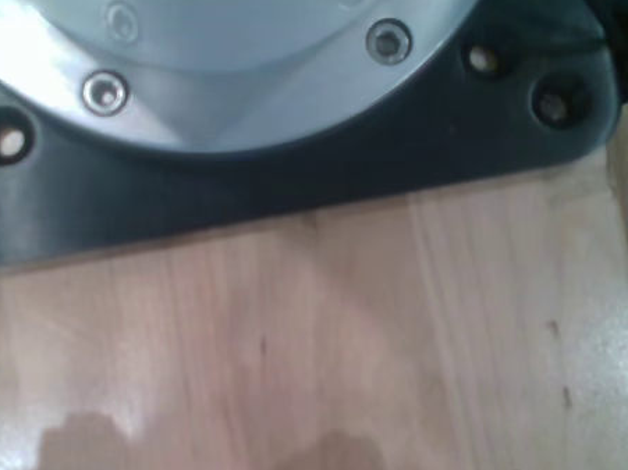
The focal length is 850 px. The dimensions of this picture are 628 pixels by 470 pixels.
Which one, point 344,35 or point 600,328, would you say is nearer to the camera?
point 344,35

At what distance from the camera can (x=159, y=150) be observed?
154 millimetres

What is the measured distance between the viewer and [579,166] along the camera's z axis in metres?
0.181

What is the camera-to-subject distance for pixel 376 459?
172mm

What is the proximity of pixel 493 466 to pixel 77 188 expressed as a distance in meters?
0.101

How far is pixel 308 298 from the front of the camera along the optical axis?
0.174 m

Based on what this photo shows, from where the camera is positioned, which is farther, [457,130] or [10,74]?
[457,130]

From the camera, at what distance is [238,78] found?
0.442 feet

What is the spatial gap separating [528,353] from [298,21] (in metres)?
0.094

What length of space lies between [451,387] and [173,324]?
0.058 meters

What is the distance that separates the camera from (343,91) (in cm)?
15.4

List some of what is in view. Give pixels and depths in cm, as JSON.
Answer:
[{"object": "black base plate", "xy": [244, 189], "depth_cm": 15.8}, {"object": "bare wooden bench", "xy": [284, 342], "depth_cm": 17.2}]

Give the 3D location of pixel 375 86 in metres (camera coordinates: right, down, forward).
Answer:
(0.011, -0.027, 0.156)

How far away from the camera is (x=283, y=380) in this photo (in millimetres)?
172

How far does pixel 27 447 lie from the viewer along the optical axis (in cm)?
16.6

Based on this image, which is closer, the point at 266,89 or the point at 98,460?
the point at 266,89

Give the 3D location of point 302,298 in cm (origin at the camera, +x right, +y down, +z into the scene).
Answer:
(-0.2, 1.3, 17.4)

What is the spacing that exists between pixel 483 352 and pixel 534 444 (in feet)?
0.069
